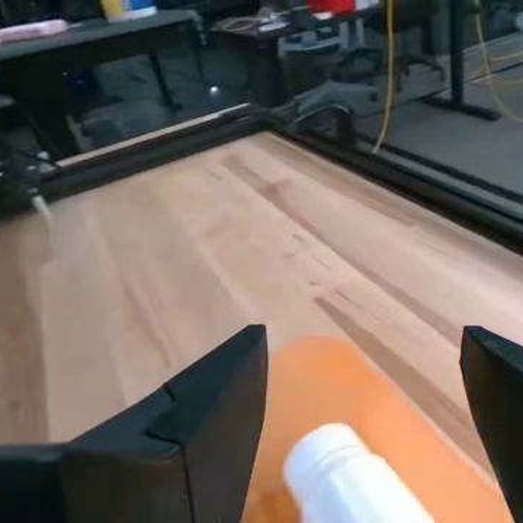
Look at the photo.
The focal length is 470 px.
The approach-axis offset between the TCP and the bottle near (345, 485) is 0.033 m.
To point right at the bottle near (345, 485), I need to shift 0.004 m left and 0.077 m down.
